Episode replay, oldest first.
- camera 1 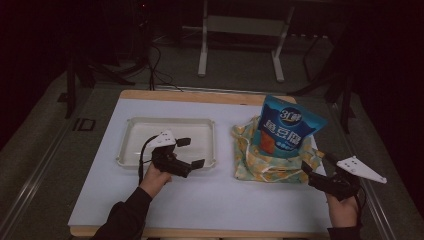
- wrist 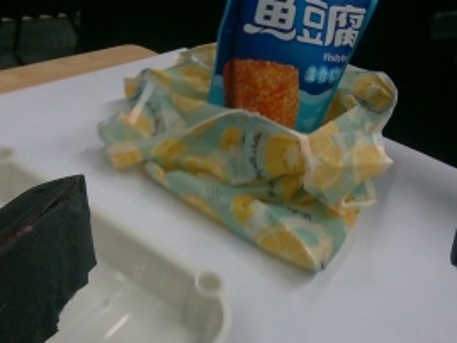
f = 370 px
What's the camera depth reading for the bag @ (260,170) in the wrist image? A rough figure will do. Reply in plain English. Roughly 29 centimetres from the viewpoint.
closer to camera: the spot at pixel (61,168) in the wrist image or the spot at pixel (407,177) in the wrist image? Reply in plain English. The nearer one is the spot at pixel (61,168) in the wrist image.
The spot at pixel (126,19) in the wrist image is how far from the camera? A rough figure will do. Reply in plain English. The spot at pixel (126,19) in the wrist image sits about 146 centimetres away.
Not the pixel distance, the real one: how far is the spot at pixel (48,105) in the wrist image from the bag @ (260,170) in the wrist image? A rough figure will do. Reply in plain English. approx 24 centimetres
